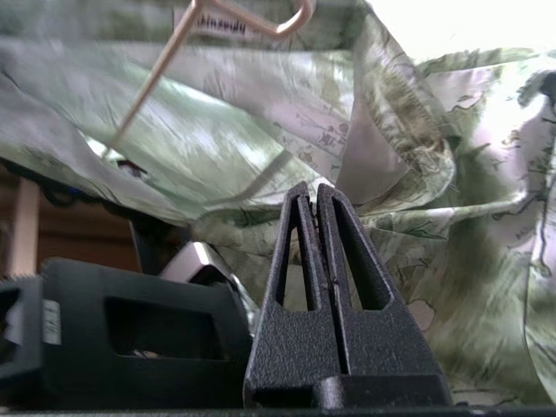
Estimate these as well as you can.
### Is the spot at pixel column 128, row 375 out past 20 centimeters from the camera? (Y/N)
Y.

### How far does the spot at pixel column 97, row 372 lie from the point of view of this shot (centimetres)?
Looks like 29.5 centimeters.

### How far is the spot at pixel column 194, row 271 from me, looking through this camera (centimetres)?
54.4 centimeters or so.

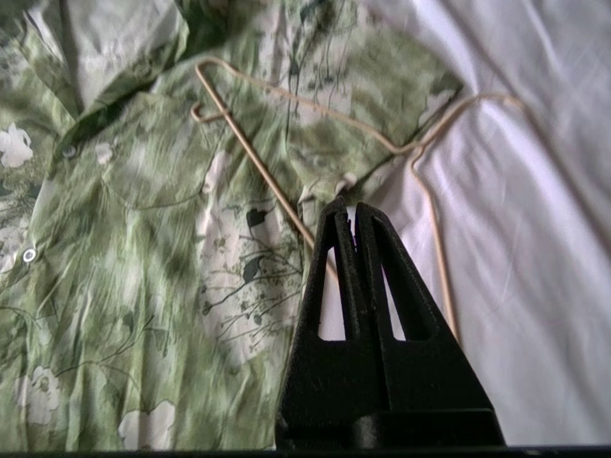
### Is the spot at pixel column 365, row 69 out past 60 centimeters from the camera? (Y/N)
N.

### How far does the spot at pixel column 438, row 52 lie from the point of view of this shot (centimetres)?
Looks like 38.0 centimeters.

### How far is the spot at pixel column 350, row 20 from me, looking through this camera (centimetres)?
38.4 centimeters or so.

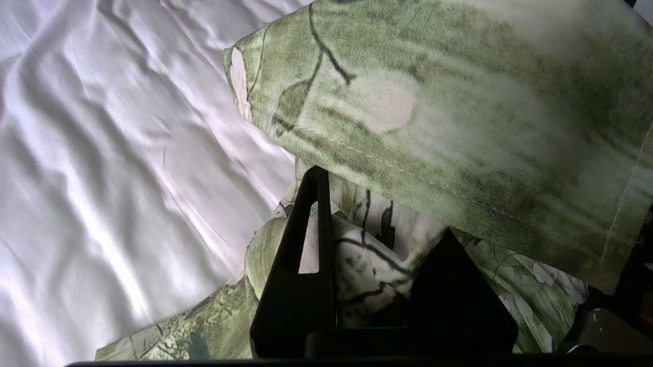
### Is the spot at pixel column 64, row 276 out past 20 centimeters from the camera? (Y/N)
Y.

### How far does the spot at pixel column 191, row 296 lie from the point of view of this shot (centimetres)?
Looks like 26.1 centimeters.

### How far is the spot at pixel column 211, row 202 from me, looking through this camera (centimetres)?
29.2 centimeters or so.

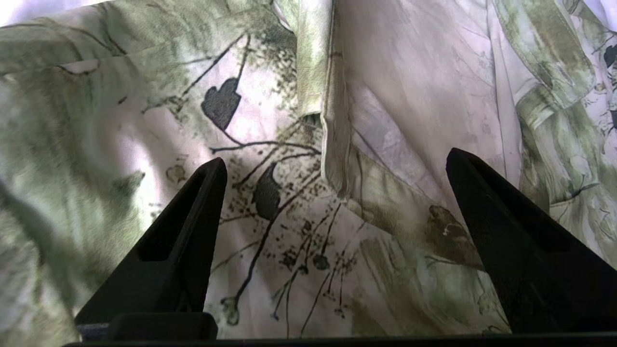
### Is the spot at pixel column 406, row 318 out past 8.5 centimeters from the camera? (Y/N)
Y.

### How far does the spot at pixel column 31, row 267 lie from the point of view of this shot (centimetres)?
Looks like 9.8 centimeters.

### How far is the spot at pixel column 306, row 192 from me, looking through this camera (centimetres)?
14.6 centimeters or so.

